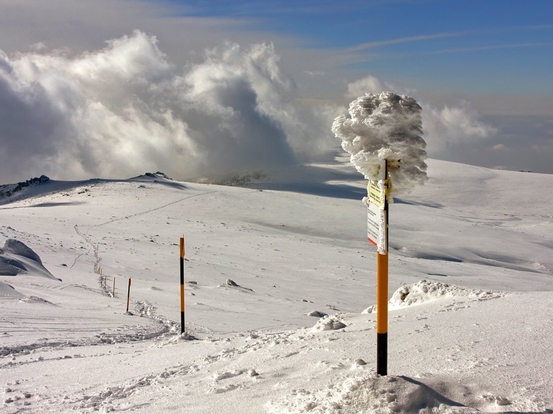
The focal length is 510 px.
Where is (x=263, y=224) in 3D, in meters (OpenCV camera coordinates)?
(-1.11, 1.47, 41.65)

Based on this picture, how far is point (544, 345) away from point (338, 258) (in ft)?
81.2

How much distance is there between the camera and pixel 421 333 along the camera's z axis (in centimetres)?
649

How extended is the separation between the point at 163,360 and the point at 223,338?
68.1 inches

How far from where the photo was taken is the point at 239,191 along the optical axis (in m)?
58.1

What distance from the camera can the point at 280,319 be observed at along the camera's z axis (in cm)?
1349

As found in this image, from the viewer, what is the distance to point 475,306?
7901 mm

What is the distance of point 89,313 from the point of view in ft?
35.5

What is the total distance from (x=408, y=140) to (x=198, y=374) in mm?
3671

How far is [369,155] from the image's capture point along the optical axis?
15.6 ft

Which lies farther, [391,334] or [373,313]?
[373,313]

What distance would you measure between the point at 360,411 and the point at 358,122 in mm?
2581

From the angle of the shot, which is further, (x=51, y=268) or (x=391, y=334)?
(x=51, y=268)

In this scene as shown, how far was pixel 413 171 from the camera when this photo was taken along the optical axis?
481 centimetres

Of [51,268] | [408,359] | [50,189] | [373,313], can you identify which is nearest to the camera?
[408,359]

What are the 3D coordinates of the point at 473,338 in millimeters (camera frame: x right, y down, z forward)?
(2284, 1520, 5901)

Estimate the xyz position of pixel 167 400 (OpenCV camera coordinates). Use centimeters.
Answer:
(-110, 197, 515)

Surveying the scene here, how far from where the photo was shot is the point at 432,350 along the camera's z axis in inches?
223

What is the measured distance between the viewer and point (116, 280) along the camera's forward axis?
1796 cm

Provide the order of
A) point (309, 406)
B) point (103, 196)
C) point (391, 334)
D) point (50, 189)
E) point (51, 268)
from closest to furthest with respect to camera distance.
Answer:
1. point (309, 406)
2. point (391, 334)
3. point (51, 268)
4. point (103, 196)
5. point (50, 189)

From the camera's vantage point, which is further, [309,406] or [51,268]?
[51,268]

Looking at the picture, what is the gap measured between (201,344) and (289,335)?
4.96 feet

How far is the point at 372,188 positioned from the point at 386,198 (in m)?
0.28
